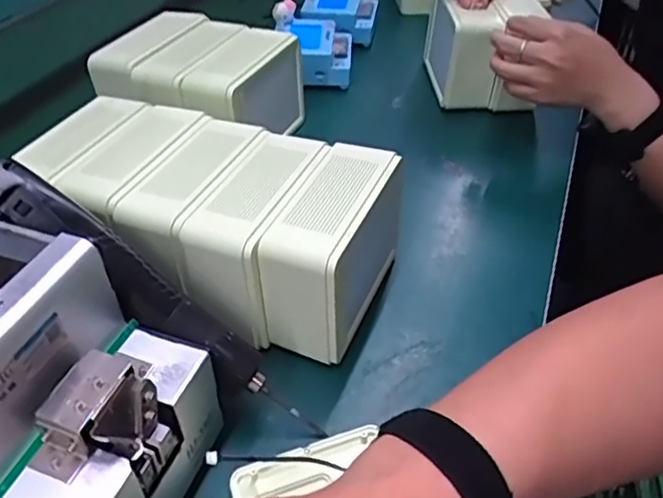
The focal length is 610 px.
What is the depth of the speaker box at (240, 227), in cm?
45.6
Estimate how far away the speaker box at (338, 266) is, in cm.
45.5
